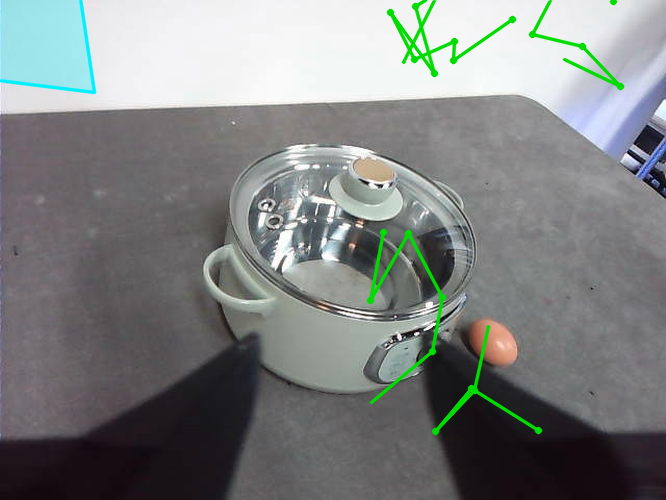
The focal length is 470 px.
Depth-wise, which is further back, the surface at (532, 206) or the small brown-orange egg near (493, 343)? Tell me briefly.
I think the surface at (532, 206).
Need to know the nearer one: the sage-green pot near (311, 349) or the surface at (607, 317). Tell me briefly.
The sage-green pot near (311, 349) is nearer.
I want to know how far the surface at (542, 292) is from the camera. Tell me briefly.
About 0.641 m from the camera.
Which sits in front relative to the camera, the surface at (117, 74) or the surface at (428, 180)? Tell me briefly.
The surface at (428, 180).
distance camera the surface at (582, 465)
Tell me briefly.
About 0.062 m from the camera.
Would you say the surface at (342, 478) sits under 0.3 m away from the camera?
Nope
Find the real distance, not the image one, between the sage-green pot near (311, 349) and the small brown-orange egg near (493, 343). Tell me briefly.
Best guess: 0.225 m.
